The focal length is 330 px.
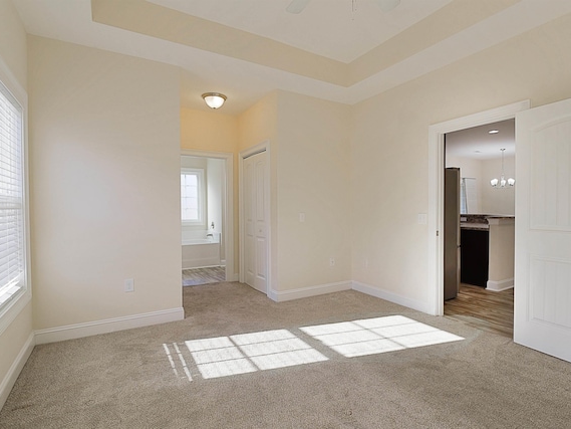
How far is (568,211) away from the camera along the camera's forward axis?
2482mm

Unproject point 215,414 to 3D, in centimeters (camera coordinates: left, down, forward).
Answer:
(41, 117, 197)

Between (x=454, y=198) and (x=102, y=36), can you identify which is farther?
(x=454, y=198)

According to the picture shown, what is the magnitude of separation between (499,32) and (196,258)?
616 centimetres

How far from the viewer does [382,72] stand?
3745mm

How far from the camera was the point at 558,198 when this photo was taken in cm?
255

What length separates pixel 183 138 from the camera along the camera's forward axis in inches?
201

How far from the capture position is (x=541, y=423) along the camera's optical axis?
5.91 ft

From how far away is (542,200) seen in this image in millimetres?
2658

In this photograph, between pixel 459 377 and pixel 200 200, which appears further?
pixel 200 200

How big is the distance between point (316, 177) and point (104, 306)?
116 inches

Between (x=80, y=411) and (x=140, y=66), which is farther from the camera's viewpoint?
(x=140, y=66)

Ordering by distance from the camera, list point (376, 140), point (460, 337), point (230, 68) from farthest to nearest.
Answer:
point (376, 140), point (230, 68), point (460, 337)

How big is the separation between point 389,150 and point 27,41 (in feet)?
12.7

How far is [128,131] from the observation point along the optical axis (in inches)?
134

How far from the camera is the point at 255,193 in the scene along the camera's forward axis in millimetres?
4994

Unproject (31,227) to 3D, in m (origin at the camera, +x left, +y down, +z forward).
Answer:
(2.22, 0.11, 3.00)

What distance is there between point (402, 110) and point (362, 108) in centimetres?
77

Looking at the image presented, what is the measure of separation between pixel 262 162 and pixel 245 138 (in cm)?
72

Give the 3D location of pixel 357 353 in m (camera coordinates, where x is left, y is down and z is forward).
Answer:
(-0.60, 1.15, 2.75)

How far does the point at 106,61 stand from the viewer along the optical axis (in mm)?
3304

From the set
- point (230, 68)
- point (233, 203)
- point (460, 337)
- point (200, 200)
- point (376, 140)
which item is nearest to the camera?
point (460, 337)

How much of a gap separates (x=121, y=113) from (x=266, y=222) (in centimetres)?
217
